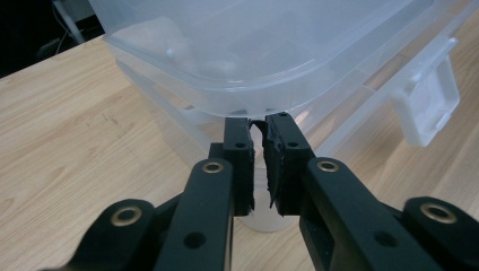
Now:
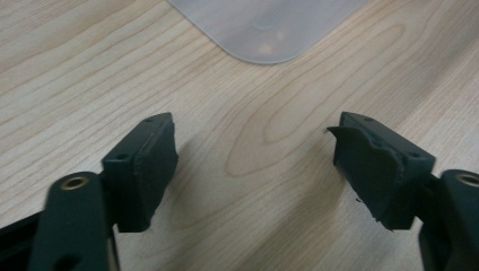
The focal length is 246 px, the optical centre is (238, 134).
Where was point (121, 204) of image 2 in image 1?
on the gripper
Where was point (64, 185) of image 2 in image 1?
on the gripper
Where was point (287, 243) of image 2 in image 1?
out of view
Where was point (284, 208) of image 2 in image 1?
out of view
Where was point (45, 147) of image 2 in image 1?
out of view
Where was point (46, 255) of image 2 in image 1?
on the gripper
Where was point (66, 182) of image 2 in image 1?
on the gripper
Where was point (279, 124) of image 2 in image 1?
out of view
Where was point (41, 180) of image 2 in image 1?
out of view
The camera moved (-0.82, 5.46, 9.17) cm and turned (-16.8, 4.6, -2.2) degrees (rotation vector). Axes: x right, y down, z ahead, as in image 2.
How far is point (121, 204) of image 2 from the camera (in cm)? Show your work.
Same point in image 1: it moves with the camera, so can't triangulate
Depth: about 6.9 cm
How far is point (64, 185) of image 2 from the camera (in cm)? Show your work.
Same point in image 1: it moves with the camera, so can't triangulate
Depth: about 6.4 cm
